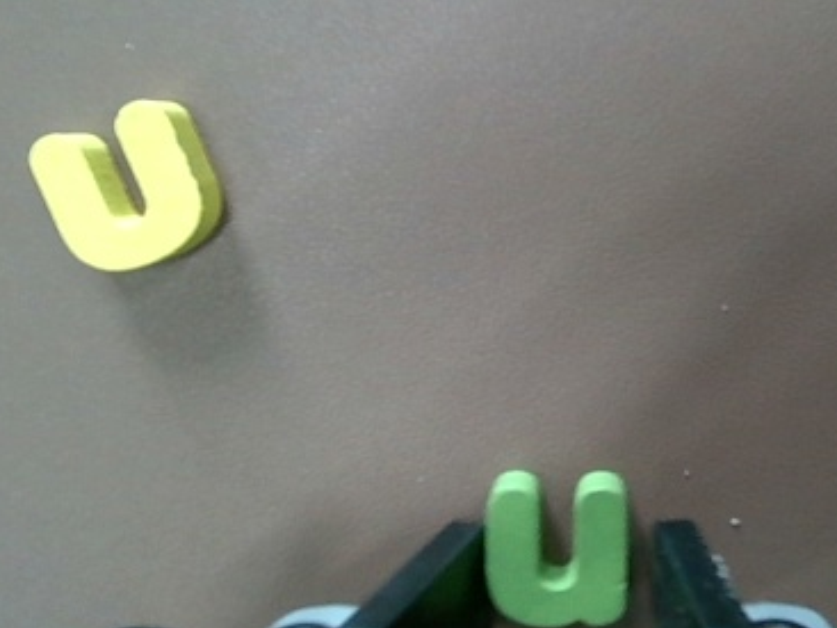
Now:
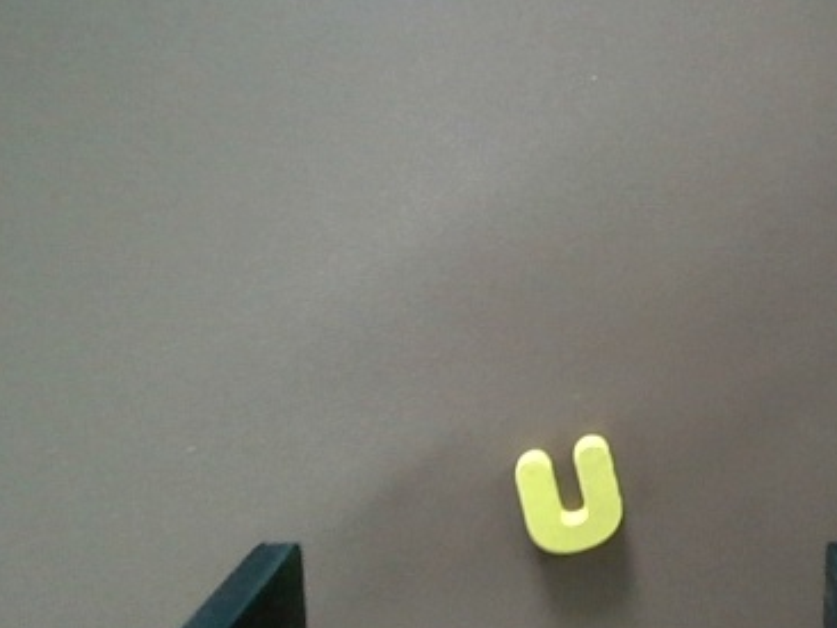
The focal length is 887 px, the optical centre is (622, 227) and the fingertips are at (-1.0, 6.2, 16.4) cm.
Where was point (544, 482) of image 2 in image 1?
[77, 177]
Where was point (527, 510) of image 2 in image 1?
[57, 214]
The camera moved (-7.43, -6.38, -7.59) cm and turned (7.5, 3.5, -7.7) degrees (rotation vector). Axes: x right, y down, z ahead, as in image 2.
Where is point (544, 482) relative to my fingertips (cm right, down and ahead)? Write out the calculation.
Match in image 1: (77, 177)
Lens distortion: small
Corrected for the turn = (77, 177) rotated by (-7.5, -3.5, 7.7) degrees = (6, 214)
Parallax in x = 6 - 544 = -538 px
Pixels from centre = 6 - 622 = -616 px
Depth = (focal length * move right - pixels from centre * move ahead) / parallax = (887 * (-7.43) - (-616) * (-7.59)) / (-538) = (-6590.41 - 4675.44) / (-538) = -11265.85 / (-538) = 20.9 cm
Right of the camera = (x - centre x) * depth / focal length = (544 - 622) * 20.9 / 887 = -1.8 cm
Down from the camera = (y - centre y) * depth / focal length = (482 - 227) * 20.9 / 887 = 6.0 cm
Offset = (right, down, depth) - fingertips = (-1.8, 6.0, 20.9) - (-1.0, 6.2, 16.4) = (-0.8, -0.2, 4.5) cm
If I closed now, would that point be between the fingertips? no
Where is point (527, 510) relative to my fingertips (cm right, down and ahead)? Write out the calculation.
Match in image 1: (57, 214)
Lens distortion: small
Corrected for the turn = (57, 214) rotated by (-7.5, -3.5, 7.7) degrees = (-24, 249)
Parallax in x = -24 - 527 = -551 px
Pixels from centre = -24 - 622 = -646 px
Depth = (focal length * move right - pixels from centre * move ahead) / parallax = (887 * (-7.43) - (-646) * (-7.59)) / (-551) = (-6590.41 - 4903.14) / (-551) = -11493.55 / (-551) = 20.9 cm
Right of the camera = (x - centre x) * depth / focal length = (527 - 622) * 20.9 / 887 = -2.2 cm
Down from the camera = (y - centre y) * depth / focal length = (510 - 227) * 20.9 / 887 = 6.7 cm
Offset = (right, down, depth) - fingertips = (-2.2, 6.7, 20.9) - (-1.0, 6.2, 16.4) = (-1.2, 0.5, 4.5) cm
If I closed now, would that point be between the fingertips? no
